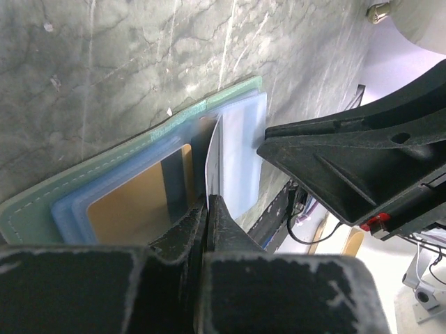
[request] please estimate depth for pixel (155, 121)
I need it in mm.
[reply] 122
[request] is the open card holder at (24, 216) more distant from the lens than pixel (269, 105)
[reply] Nope.
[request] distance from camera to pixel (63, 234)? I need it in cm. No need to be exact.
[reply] 10
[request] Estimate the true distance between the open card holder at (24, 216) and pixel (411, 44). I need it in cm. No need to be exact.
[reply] 64
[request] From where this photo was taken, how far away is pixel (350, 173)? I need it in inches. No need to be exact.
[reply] 7
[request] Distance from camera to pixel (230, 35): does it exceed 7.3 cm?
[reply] Yep.
